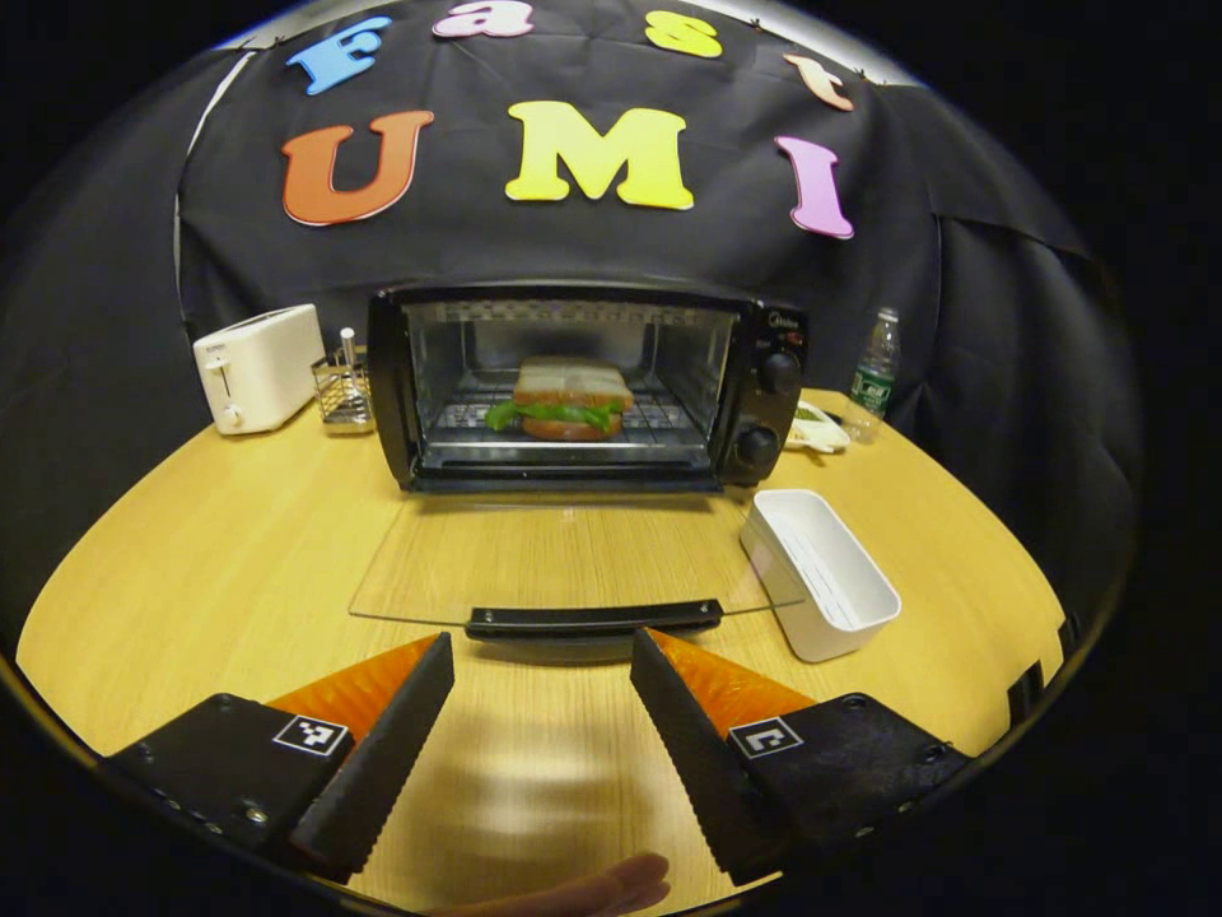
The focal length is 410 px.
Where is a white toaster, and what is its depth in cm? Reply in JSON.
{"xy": [259, 354], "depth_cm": 37.4}
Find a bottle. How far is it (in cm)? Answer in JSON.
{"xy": [876, 367], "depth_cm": 37.5}
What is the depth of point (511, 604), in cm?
24.1
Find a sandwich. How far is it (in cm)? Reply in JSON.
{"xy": [570, 403], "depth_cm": 31.5}
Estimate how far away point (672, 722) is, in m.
0.093
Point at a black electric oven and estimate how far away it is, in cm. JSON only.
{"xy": [700, 348], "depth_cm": 32.5}
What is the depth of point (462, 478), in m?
0.323
